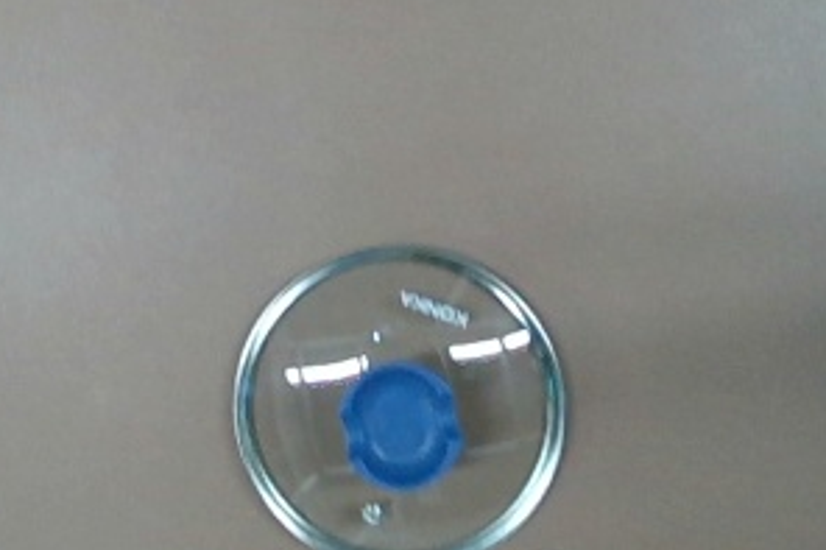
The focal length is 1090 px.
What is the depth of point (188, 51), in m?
0.583
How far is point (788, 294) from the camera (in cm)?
55.5
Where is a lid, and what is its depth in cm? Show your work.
Pixel: (400, 383)
Edges: (235, 409), (565, 409)
Size in pixels = 565 − 235 = 330 px
Real size ≈ 17.3 cm
Depth = focal length × real size / size in pixels = 1090 × 17.3 / 330 = 57.1 cm
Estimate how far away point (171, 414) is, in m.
0.585
